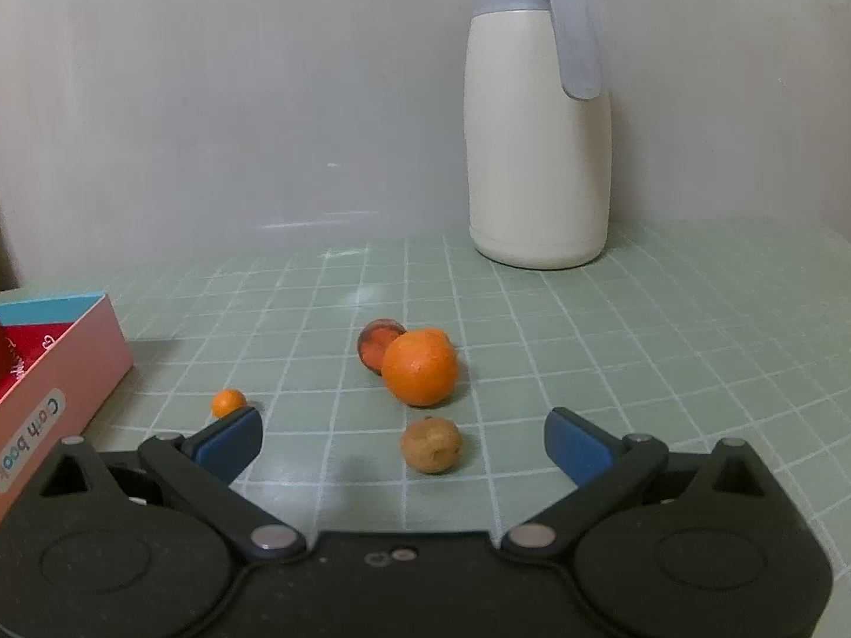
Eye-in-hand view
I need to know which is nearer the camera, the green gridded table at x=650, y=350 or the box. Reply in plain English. It's the box.
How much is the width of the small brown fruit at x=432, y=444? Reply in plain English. Maybe 0.027 m.
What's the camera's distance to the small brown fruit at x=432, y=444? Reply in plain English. 0.169 m.
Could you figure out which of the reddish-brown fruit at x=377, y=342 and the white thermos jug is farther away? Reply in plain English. The white thermos jug, by depth.
